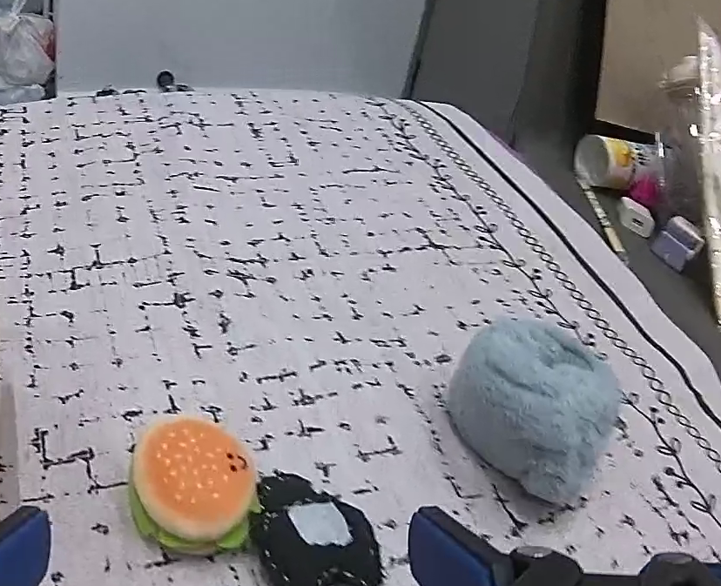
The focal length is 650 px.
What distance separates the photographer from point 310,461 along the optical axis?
29.4 cm

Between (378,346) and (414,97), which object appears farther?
(414,97)

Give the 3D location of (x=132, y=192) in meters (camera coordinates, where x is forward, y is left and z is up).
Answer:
(0.430, 0.156, 0.072)

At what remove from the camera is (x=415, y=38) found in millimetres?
1622

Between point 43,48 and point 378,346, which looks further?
point 43,48

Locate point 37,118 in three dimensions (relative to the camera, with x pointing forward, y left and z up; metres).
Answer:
(0.487, 0.266, 0.155)

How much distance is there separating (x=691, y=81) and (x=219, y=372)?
2.159 ft

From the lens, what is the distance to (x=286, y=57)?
1.529 meters

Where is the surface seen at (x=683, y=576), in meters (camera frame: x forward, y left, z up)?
(0.086, -0.053, -0.042)

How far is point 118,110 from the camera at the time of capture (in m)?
0.518

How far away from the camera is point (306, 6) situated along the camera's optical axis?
145.8cm

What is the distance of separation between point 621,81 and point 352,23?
988 millimetres

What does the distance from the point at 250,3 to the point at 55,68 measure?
1.568ft

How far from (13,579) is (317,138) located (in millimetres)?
479

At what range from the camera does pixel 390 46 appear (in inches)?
63.40

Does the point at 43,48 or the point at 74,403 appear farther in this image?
the point at 43,48

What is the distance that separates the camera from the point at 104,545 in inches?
8.85

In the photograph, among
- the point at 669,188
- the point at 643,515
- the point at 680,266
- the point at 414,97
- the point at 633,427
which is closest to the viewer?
the point at 643,515

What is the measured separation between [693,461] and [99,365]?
1.119ft

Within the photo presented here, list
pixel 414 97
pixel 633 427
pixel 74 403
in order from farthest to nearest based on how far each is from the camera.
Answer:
pixel 414 97 > pixel 633 427 > pixel 74 403

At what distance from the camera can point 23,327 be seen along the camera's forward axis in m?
0.306

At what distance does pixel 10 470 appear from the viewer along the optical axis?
0.241m

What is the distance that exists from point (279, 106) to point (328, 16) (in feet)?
3.427
